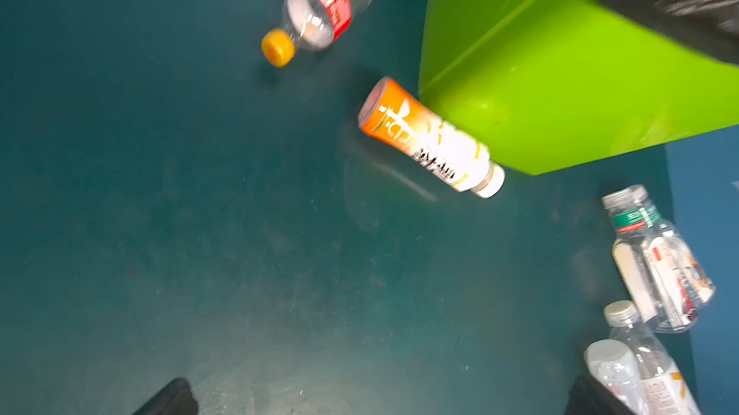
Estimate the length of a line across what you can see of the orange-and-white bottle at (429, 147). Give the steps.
Actual size ~ 5.2 cm
Edge pixels: (419, 163), (448, 122)
Size in the image = sqrt((448 - 419)**2 + (163 - 122)**2) = 50 px
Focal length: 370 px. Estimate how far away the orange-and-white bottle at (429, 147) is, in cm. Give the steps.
Distance from the camera = focal length * actual size / size in the image = 370 * 5.2 / 50 = 38.5 cm
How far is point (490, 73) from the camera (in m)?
0.369
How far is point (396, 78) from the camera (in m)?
0.461
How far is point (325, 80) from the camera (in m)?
0.414
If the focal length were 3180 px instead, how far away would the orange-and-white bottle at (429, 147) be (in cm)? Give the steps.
Distance from the camera = focal length * actual size / size in the image = 3180 * 5.2 / 50 = 330.7 cm
